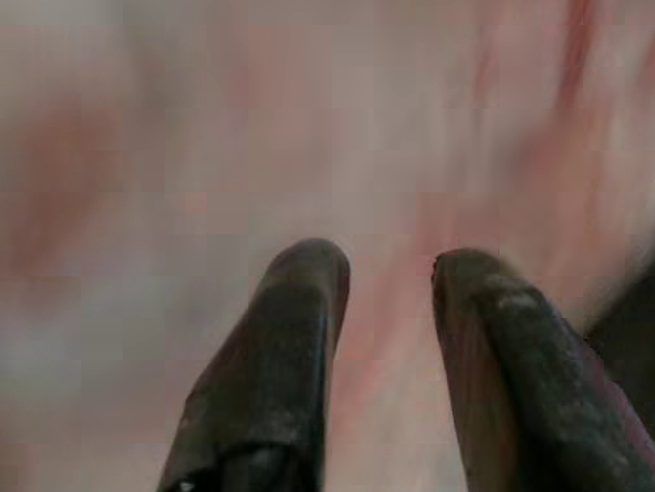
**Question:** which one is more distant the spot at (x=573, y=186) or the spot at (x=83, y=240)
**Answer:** the spot at (x=573, y=186)

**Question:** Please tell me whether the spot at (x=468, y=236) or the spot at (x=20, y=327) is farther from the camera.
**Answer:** the spot at (x=468, y=236)

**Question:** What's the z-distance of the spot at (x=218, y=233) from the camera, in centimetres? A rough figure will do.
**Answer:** 13 cm

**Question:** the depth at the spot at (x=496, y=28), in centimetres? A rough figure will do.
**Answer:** 13 cm

